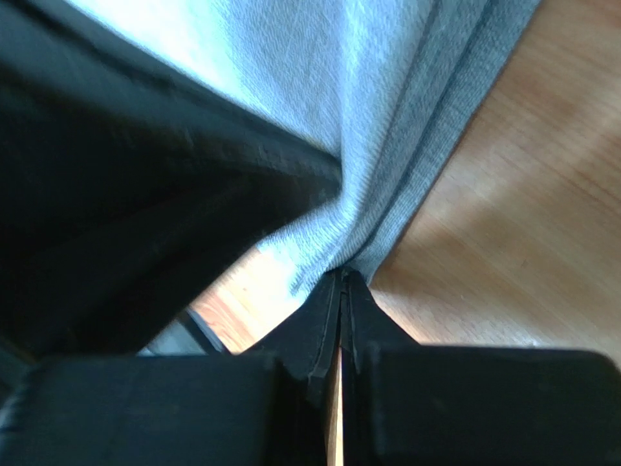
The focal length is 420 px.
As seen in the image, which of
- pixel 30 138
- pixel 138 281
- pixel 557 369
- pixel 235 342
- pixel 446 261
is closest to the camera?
pixel 557 369

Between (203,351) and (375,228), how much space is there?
0.769 feet

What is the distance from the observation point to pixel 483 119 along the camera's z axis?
0.094 metres

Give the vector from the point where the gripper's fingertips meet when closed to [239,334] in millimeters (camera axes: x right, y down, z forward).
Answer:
(-53, 45, 110)

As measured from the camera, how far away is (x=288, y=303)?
0.649 ft

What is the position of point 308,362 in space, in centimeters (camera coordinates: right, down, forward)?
(0.0, 2.2, 7.3)

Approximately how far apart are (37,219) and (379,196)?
8.4cm

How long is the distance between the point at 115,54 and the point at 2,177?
27 millimetres

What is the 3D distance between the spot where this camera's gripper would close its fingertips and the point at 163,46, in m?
0.122

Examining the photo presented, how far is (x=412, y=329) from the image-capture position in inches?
5.62

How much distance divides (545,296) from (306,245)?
84 mm

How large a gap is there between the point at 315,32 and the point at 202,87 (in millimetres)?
46

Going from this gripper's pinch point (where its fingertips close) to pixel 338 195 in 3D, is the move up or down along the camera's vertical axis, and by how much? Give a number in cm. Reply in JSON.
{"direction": "up", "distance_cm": 2.8}

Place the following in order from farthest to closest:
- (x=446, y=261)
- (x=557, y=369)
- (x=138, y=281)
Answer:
(x=446, y=261) > (x=138, y=281) > (x=557, y=369)

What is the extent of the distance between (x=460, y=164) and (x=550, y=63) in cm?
3.1

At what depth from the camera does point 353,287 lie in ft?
0.411

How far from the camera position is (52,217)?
7.7 centimetres

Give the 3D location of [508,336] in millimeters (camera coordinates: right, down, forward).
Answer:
(56, 29, 114)

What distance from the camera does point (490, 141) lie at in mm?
95

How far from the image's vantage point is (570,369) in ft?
0.103

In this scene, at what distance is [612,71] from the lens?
7.3cm

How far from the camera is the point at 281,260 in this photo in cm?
18.1

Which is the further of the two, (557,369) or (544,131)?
(544,131)

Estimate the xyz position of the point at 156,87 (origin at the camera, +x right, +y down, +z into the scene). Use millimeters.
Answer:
(-27, -26, 76)

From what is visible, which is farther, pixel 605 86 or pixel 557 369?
pixel 605 86

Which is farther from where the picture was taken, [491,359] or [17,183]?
[17,183]

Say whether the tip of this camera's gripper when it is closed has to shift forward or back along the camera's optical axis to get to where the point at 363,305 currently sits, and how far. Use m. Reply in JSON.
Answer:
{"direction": "back", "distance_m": 0.041}
